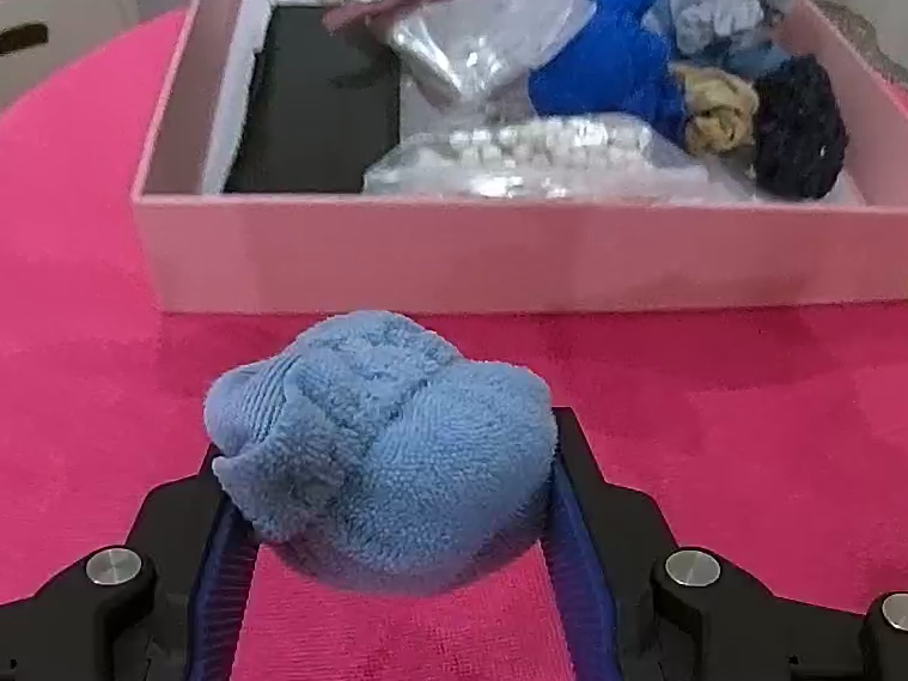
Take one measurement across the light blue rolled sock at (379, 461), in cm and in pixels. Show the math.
Real size ≈ 4.0 cm
Edges: (379, 311), (379, 594)
Size in pixels = 594 - 311 = 283 px
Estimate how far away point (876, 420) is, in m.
0.228
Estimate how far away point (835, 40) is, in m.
0.303
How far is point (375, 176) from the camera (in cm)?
23.0
